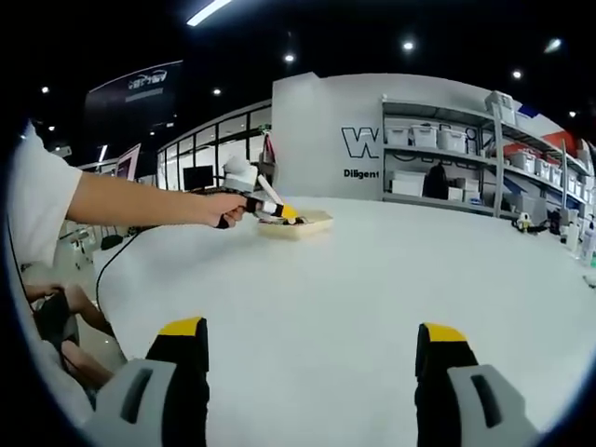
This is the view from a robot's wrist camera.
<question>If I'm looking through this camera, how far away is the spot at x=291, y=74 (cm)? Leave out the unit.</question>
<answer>236.6</answer>
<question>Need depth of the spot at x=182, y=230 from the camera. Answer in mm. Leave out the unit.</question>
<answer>551</answer>
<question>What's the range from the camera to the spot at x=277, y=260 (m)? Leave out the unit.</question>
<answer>0.345</answer>
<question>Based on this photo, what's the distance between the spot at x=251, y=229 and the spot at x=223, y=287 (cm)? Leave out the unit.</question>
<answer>30.4</answer>
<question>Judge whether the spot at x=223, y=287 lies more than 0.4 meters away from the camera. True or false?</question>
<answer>false</answer>
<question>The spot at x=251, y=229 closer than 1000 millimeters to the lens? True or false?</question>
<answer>true</answer>
